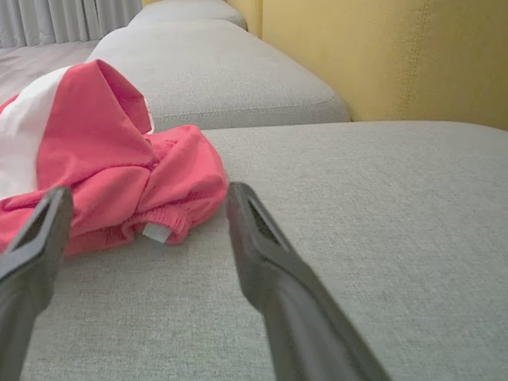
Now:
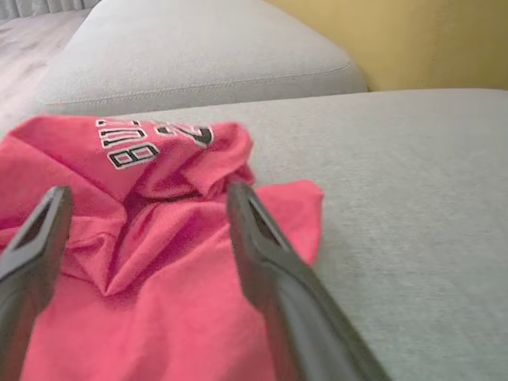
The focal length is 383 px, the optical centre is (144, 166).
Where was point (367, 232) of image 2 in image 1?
[332, 228]
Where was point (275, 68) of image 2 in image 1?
[267, 100]
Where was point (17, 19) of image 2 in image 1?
[24, 47]
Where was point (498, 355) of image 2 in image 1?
[429, 317]
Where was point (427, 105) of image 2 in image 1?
[396, 133]
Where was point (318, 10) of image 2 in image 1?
[309, 49]
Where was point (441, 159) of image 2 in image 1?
[401, 175]
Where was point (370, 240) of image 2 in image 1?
[334, 234]
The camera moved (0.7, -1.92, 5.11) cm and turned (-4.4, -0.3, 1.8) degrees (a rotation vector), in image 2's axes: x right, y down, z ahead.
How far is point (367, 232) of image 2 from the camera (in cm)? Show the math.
Match in image 1: (332, 228)
Lens distortion: small
Without the rotation = (332, 228) rotated by (4.4, 0.3, -1.8) degrees = (334, 192)
Disparity in y = 192 - 232 = -40 px
Pixels from centre = 192 - 166 = 26 px
Depth = (focal length * move down - pixels from centre * move ahead) / disparity = (383 * (-1.92) - 26 * 5.11) / (-40) = (-735.36 - 132.86) / (-40) = -868.22 / (-40) = 21.7 cm
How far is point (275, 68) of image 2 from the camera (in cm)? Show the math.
Match in image 1: (267, 100)
Lens distortion: small
Without the rotation = (267, 100) rotated by (4.4, 0.3, -1.8) degrees = (269, 65)
Disparity in x = 269 - 275 = -6 px, too small to triangulate
Estimated depth ~ 58.9 cm
